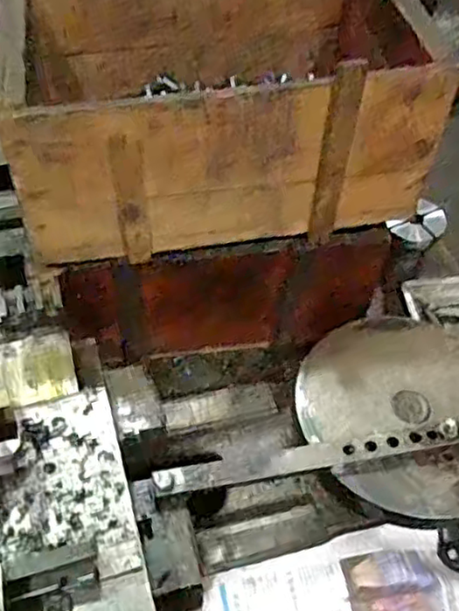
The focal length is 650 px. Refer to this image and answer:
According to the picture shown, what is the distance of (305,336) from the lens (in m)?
0.71

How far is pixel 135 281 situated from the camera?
2.149 ft

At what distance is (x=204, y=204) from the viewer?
22.52 inches

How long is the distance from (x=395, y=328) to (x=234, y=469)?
20.7cm

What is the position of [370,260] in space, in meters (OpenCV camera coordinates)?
(0.143, -0.045, 0.676)

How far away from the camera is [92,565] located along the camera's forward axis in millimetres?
390

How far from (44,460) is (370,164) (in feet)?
1.18

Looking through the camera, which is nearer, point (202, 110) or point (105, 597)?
point (105, 597)

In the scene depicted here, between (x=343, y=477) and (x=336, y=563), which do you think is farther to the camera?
(x=336, y=563)

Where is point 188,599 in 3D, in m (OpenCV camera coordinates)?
(-0.029, 0.205, 0.444)

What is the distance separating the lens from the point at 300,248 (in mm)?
631

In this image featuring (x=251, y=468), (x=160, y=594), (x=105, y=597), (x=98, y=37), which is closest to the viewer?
(x=105, y=597)

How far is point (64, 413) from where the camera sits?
0.46 meters

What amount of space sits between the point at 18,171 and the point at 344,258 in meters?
0.32

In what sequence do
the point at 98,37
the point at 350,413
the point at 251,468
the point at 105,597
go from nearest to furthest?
the point at 105,597 < the point at 251,468 < the point at 350,413 < the point at 98,37

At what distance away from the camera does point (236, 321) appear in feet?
2.30

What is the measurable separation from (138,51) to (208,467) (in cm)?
43.9

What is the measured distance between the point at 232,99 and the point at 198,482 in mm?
288

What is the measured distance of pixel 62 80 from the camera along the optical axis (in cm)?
69.8

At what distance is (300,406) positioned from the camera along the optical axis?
540mm

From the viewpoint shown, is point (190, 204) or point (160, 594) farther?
point (190, 204)

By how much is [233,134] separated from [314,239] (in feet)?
0.47

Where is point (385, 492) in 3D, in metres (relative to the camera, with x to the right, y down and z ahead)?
(0.119, 0.143, 0.496)
